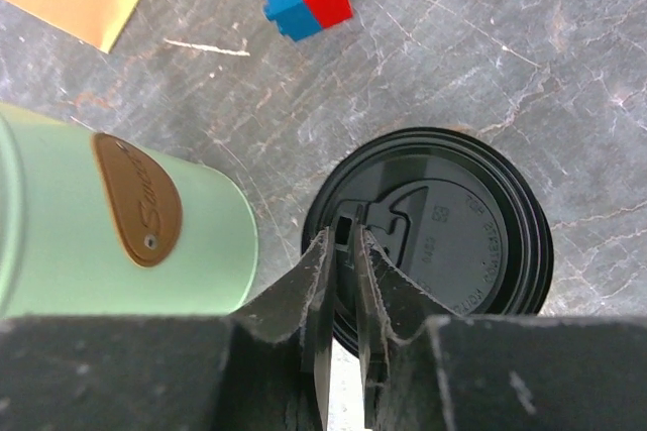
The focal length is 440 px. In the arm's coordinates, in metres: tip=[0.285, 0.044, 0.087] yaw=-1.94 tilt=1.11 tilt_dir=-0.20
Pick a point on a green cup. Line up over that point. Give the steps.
Green cup: pixel (46, 194)
Going straight down, the gripper lands at: (394, 251)
Offset right in the picture ≈ -0.078 m
Offset up in the picture ≈ 0.011 m
Picture right, in the arm's axes = (cos(yaw), sin(yaw)) = (cos(-1.94), sin(-1.94)) = (-0.361, -0.933)
Picture up, in the arm's axes = (-sin(yaw), cos(yaw)) = (0.933, -0.361)
Move = offset right * picture right + offset up * picture up = -0.078 * (-0.361, -0.933) + 0.011 * (0.933, -0.361) = (0.038, 0.069) m
Goal = tip + move = (0.285, 0.044) + (0.038, 0.069) = (0.323, 0.113) m
Distance to move = sqrt(0.038^2 + 0.069^2) = 0.079 m
Lined up already (within 0.02 m)? 0.079 >= 0.02, so no
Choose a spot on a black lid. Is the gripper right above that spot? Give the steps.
Black lid: pixel (456, 223)
Going straight down, the gripper lands at: (394, 251)
Offset right in the picture ≈ 0.036 m
Offset up in the picture ≈ 0.007 m
Picture right, in the arm's axes = (cos(yaw), sin(yaw)) = (cos(-1.94), sin(-1.94)) = (-0.361, -0.933)
Picture up, in the arm's axes = (-sin(yaw), cos(yaw)) = (0.933, -0.361)
Move = offset right * picture right + offset up * picture up = 0.036 * (-0.361, -0.933) + 0.007 * (0.933, -0.361) = (-0.006, -0.036) m
Goal = tip + move = (0.285, 0.044) + (-0.006, -0.036) = (0.279, 0.008) m
Distance to move = sqrt((-0.006)^2 + (-0.036)^2) = 0.036 m
Lined up (within 0.02 m)? 0.036 >= 0.02, so no
